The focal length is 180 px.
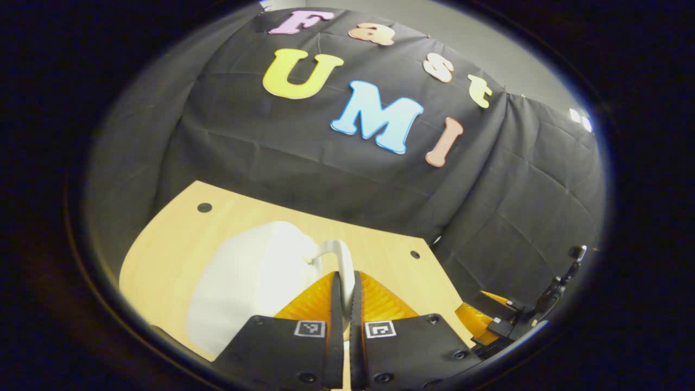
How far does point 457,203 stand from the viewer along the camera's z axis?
3.254ft

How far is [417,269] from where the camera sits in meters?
0.693

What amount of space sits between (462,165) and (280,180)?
1.126 metres

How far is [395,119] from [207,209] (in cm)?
99.0

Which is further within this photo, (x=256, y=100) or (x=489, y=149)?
(x=489, y=149)

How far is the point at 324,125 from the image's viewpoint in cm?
78.2

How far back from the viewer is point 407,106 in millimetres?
768

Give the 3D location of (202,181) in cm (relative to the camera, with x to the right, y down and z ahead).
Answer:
(-89.4, -12.1, 78.1)

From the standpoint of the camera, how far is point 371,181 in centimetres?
94.0

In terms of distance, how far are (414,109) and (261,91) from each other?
81.6 cm

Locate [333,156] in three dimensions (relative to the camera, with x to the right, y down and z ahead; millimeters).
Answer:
(-77, -244, 853)

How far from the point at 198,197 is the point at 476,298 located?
168.9cm

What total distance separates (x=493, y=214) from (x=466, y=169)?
39.8 cm

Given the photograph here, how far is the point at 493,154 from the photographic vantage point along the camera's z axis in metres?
0.906

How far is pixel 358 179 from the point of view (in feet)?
3.036

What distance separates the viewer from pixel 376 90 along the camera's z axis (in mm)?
721

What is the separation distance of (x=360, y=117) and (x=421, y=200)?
2.202 feet

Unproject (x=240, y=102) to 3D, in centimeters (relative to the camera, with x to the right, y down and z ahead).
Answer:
(-57.0, -57.6, 64.9)

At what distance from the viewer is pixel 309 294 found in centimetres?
10.1

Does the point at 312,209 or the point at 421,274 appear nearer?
the point at 421,274
